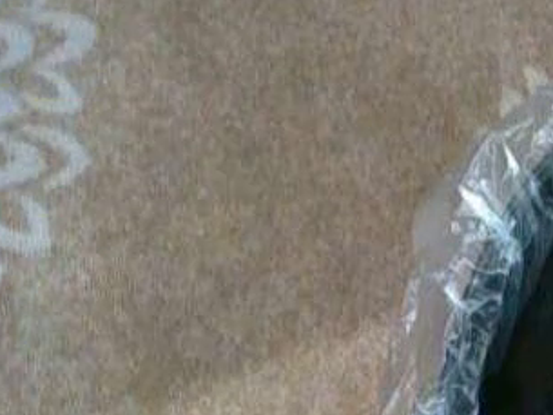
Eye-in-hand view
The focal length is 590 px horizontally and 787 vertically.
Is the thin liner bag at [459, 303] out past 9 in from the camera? no
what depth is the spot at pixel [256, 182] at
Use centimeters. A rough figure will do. 52 cm
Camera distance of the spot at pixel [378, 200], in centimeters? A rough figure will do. 52 cm
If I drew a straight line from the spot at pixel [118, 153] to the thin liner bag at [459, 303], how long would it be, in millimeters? 415 mm
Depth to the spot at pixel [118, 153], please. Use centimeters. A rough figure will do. 52 cm
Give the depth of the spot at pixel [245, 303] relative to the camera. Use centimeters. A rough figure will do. 48 cm
